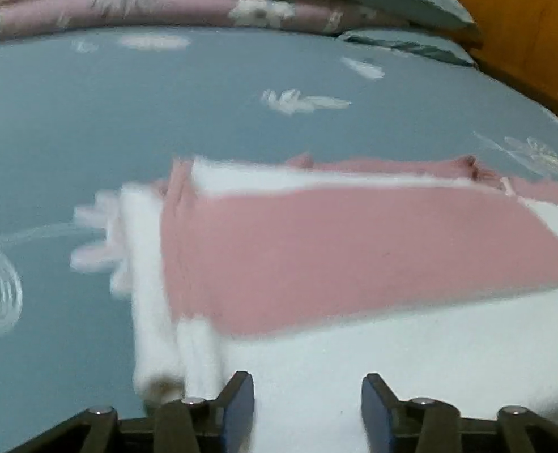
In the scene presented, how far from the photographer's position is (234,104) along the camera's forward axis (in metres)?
0.480

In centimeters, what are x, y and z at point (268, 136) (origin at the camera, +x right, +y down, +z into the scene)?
(-1.1, -8.9, 41.4)

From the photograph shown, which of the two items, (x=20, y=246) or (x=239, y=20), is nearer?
(x=20, y=246)

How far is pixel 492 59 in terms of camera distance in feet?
3.517

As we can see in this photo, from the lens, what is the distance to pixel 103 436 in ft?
0.258

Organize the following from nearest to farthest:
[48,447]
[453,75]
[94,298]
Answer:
[48,447] < [94,298] < [453,75]

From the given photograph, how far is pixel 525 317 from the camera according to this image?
0.674ft

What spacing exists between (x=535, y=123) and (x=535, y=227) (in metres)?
0.588

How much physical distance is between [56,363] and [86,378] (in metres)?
0.019

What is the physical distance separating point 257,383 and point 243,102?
0.395 m

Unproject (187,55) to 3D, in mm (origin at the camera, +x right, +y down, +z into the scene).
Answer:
(-156, -292, 662)

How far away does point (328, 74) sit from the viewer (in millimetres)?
667

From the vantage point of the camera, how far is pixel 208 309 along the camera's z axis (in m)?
0.183

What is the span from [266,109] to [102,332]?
13.82 inches

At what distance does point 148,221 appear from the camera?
9.46 inches

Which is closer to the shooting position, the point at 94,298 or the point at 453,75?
the point at 94,298

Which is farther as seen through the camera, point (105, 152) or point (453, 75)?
point (453, 75)

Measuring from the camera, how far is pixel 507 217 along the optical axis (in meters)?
0.302

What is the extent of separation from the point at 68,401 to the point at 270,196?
176 millimetres

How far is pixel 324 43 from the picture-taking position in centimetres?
92.6

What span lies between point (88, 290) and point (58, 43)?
738 mm

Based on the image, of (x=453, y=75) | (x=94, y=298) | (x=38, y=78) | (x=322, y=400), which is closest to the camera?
(x=322, y=400)

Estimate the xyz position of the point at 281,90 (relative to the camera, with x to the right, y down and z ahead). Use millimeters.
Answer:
(2, -185, 553)
